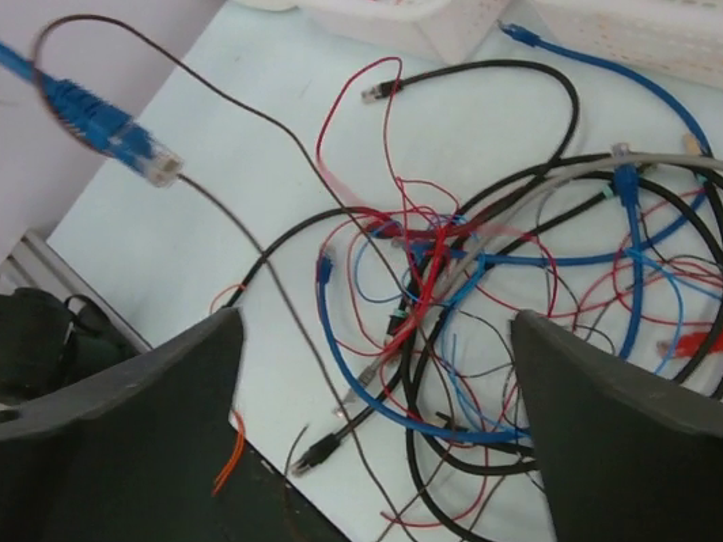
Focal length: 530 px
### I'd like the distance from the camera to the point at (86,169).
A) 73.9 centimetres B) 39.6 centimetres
A

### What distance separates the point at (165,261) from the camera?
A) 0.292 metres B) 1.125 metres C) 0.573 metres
C

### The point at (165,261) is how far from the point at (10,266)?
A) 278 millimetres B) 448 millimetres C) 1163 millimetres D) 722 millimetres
A

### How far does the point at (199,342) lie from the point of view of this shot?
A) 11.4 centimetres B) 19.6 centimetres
A

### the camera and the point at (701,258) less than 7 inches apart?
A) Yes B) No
B

